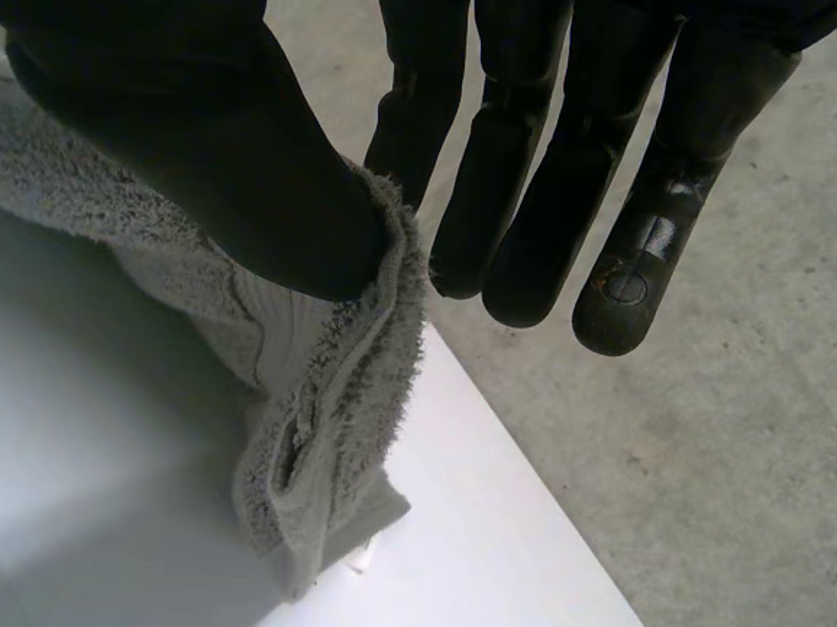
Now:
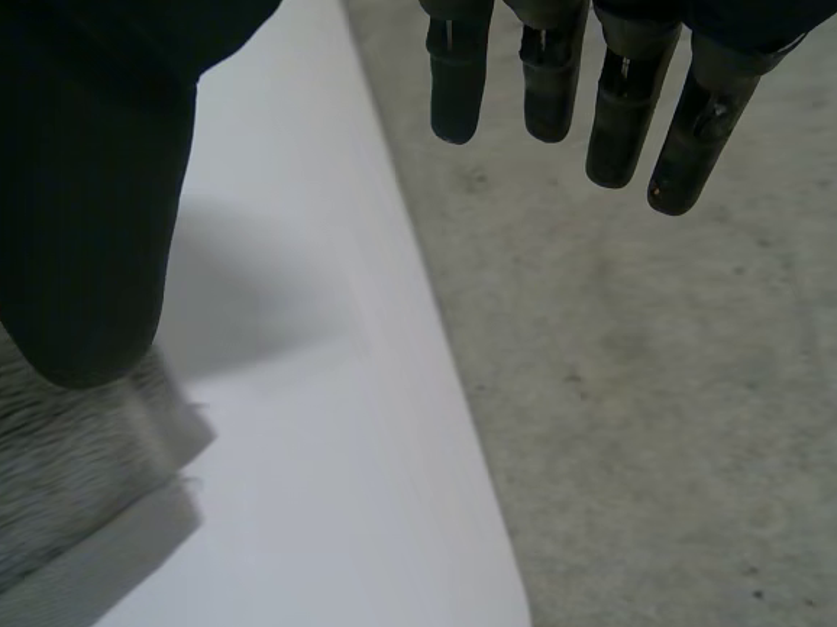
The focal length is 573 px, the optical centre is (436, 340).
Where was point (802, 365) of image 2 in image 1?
[804, 401]
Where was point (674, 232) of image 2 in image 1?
[665, 331]
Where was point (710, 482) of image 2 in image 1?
[771, 513]
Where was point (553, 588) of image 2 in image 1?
out of view
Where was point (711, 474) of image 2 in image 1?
[769, 505]
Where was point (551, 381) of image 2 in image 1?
[616, 467]
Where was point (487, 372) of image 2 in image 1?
[565, 474]
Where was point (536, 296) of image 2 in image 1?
[582, 406]
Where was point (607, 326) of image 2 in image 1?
[643, 414]
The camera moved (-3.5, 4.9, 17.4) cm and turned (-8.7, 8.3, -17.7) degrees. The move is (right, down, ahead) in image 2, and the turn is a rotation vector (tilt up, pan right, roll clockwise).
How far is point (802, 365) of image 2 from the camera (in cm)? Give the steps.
Same point in image 1: (804, 401)
Lens distortion: small
With the camera's turn undone = (804, 401) rotated by (8.7, -8.3, 17.7) degrees = (673, 401)
Shift in x = 673 - 802 = -129 px
Pixels from centre = 673 - 436 = 237 px
Depth = (focal length · move right - pixels from centre · move ahead) / shift = (573 · (-3.5) - 237 · 17.4) / (-129) = (-2005.5 - 4123.8) / (-129) = -6129.3 / (-129) = 47.5 cm
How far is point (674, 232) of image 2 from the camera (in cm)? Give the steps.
Same point in image 1: (665, 331)
Lens distortion: small
With the camera's turn undone = (665, 331) rotated by (8.7, -8.3, 17.7) degrees = (581, 302)
Shift in x = 581 - 674 = -93 px
Pixels from centre = 581 - 436 = 145 px
Depth = (focal length · move right - pixels from centre · move ahead) / shift = (573 · (-3.5) - 145 · 17.4) / (-93) = (-2005.5 - 2523) / (-93) = -4528.5 / (-93) = 48.7 cm
